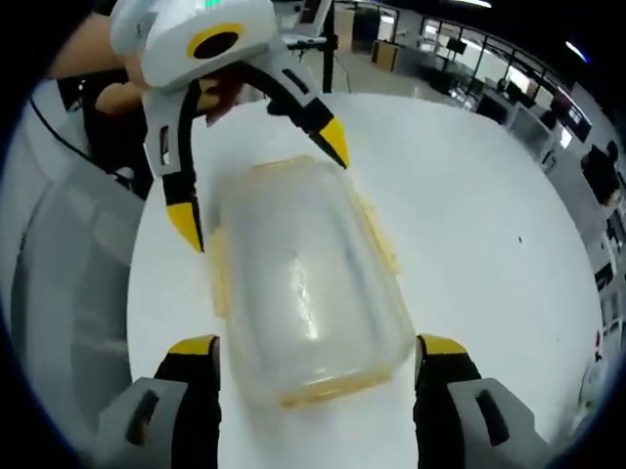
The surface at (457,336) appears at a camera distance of 0.16 meters.
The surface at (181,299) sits 0.18 meters from the camera.
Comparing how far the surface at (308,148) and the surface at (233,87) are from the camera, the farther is the surface at (308,148).
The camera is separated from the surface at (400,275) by 0.20 meters.
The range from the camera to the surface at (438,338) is 0.09 meters.
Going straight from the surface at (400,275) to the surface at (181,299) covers 0.23 meters.
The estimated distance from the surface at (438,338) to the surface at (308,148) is 0.30 meters.
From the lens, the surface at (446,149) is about 0.33 meters away.
